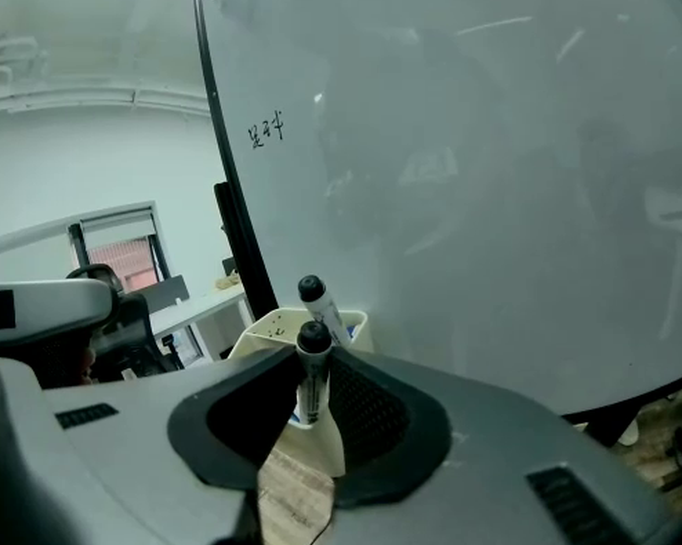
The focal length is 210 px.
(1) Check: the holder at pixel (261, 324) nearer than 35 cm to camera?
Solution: yes
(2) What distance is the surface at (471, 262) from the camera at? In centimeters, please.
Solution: approx. 14.0 cm
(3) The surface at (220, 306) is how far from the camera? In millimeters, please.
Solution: approx. 1457 mm
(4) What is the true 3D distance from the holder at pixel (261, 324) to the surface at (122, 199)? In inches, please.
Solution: approx. 89.0 in
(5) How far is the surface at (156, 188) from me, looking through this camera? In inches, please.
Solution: approx. 58.6 in
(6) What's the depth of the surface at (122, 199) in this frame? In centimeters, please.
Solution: approx. 122.4 cm
